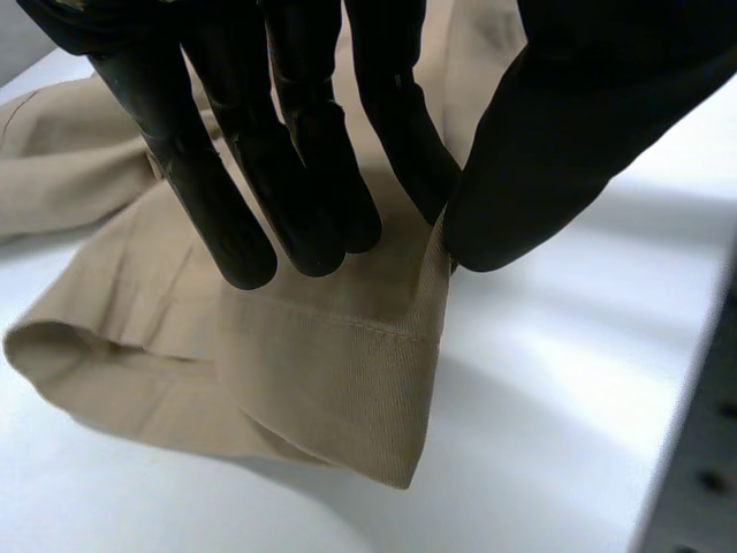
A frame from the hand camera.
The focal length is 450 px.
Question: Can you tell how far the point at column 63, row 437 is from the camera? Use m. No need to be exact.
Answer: 0.26 m.

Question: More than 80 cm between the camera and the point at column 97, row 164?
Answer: No.

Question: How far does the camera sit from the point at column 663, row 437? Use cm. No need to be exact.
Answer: 19 cm.

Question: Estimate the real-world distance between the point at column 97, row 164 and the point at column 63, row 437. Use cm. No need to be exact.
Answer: 20 cm.

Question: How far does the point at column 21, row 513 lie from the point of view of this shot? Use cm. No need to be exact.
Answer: 24 cm.

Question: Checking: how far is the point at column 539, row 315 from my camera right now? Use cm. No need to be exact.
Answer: 23 cm.

